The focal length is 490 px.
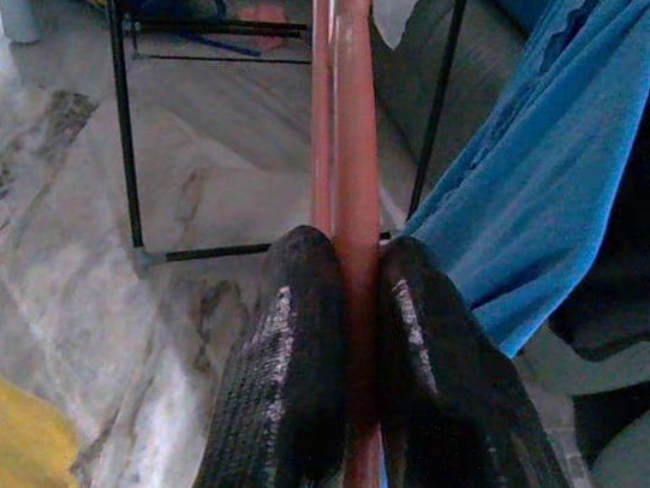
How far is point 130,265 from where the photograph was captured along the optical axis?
88.8cm

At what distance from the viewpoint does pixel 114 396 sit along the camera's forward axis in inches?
29.63

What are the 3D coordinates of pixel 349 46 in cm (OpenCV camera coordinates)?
(0.5, -4.0, 9.8)

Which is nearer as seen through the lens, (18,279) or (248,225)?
(18,279)

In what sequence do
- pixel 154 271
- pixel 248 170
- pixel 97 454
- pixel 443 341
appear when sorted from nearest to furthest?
pixel 443 341, pixel 97 454, pixel 154 271, pixel 248 170

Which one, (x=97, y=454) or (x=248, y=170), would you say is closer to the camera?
(x=97, y=454)

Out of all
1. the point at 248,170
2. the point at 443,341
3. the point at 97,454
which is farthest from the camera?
the point at 248,170

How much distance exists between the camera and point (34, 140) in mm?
992

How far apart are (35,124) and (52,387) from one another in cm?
58.4

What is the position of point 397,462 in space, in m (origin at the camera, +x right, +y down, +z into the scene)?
(0.009, 0.028, 0.063)

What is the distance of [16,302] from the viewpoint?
799mm

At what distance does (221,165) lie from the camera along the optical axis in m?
1.094

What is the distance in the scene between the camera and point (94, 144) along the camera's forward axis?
1.023 meters

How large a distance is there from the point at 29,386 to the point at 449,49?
2.879 feet

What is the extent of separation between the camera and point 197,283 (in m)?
0.903

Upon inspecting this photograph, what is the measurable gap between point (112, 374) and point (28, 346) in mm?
140

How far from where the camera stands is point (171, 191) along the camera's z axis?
101.6cm

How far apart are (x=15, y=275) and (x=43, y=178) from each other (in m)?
0.222

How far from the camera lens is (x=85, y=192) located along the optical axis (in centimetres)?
95.0

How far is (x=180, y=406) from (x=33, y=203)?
48.6 centimetres

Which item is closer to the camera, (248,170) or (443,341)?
(443,341)

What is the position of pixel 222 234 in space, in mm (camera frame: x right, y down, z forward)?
(-207, -18, 984)

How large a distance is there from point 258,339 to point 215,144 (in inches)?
44.05
